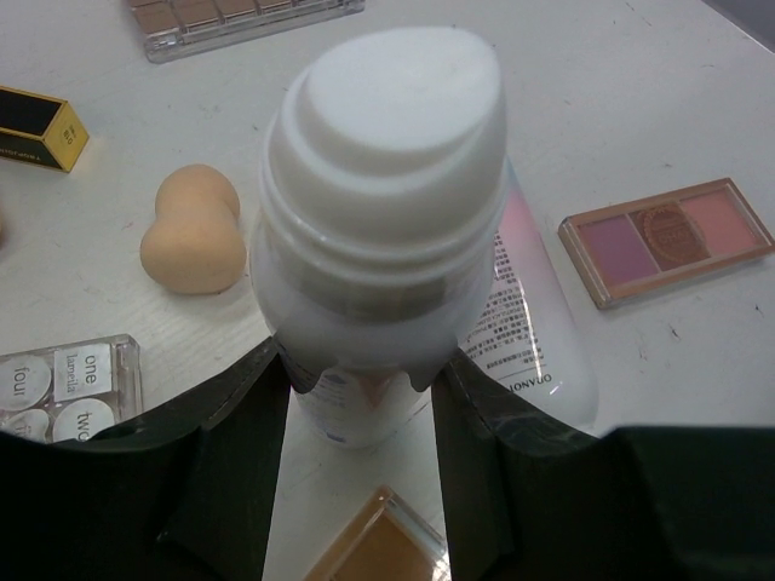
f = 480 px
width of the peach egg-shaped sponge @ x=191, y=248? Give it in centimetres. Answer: 3.2 cm.
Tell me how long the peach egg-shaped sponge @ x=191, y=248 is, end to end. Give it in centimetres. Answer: 5.1 cm.
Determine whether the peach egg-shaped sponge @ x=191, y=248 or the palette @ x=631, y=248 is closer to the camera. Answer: The peach egg-shaped sponge.
